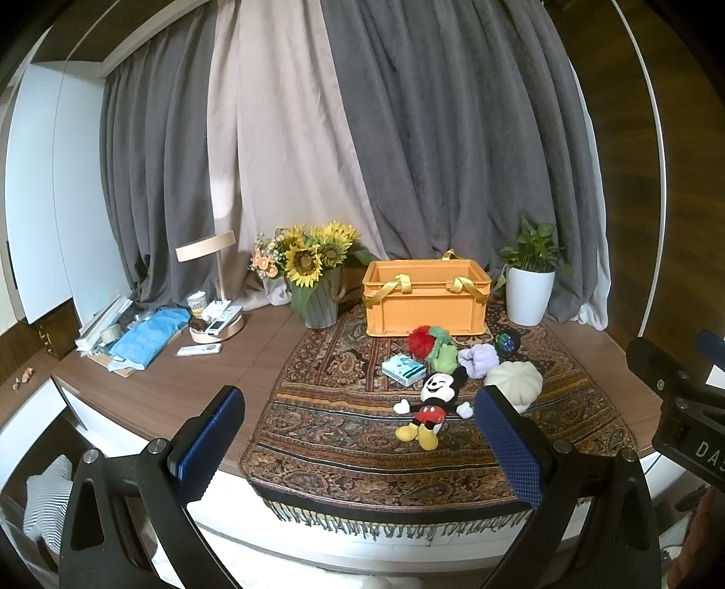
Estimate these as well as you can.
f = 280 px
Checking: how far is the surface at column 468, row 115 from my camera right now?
54.0 cm
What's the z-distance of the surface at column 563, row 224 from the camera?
55.3 cm
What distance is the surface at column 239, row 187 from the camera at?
76.2 cm
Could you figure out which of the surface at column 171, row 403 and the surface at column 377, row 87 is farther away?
the surface at column 377, row 87
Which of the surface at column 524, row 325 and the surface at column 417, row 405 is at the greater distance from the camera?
the surface at column 524, row 325
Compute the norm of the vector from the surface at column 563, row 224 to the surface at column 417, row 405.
58.4 cm
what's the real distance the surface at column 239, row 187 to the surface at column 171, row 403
65.0 cm
